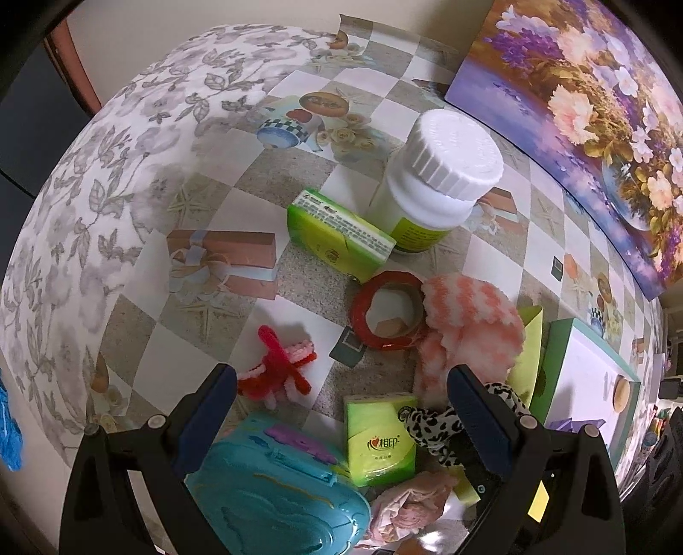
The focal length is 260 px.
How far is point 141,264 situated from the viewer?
0.168 m

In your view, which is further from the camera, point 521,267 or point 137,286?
point 521,267

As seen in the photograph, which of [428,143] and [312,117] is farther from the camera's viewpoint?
[312,117]

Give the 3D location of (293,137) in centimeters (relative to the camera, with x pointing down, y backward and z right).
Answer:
(-14.2, -20.5, -4.3)

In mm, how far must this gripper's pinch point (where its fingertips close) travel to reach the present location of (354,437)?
55

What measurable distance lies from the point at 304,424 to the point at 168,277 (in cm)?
14.7

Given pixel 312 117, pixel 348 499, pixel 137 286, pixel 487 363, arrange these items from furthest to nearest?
pixel 312 117 → pixel 137 286 → pixel 487 363 → pixel 348 499

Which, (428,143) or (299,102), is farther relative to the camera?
(299,102)

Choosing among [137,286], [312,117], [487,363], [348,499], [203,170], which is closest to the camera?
[348,499]

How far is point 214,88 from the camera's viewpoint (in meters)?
0.213

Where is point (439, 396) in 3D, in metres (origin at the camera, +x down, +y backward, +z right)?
(0.062, -0.140, 0.059)

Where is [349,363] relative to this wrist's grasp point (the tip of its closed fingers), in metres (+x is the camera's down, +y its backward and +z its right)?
(0.013, -0.042, 0.006)

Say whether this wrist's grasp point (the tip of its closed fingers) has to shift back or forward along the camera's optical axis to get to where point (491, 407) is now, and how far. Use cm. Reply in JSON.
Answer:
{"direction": "back", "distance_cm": 5.7}

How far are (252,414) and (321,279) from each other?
10.3cm

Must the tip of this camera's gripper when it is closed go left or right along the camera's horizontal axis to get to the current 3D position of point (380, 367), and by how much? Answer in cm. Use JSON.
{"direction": "right", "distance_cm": 2.8}

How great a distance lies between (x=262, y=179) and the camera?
193 millimetres

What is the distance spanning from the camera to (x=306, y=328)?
17.4 cm

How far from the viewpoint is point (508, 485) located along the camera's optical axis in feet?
0.136

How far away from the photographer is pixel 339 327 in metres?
0.177

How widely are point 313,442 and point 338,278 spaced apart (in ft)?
0.361

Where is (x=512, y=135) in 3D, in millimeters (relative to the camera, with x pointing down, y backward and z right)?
(-200, -232, 218)

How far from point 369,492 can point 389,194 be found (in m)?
0.198

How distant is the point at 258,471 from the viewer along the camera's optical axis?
0.259 ft

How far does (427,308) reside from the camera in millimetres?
163

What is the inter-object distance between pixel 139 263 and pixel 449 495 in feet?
1.061

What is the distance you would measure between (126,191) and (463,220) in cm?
28.9

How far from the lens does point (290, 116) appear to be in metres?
0.210
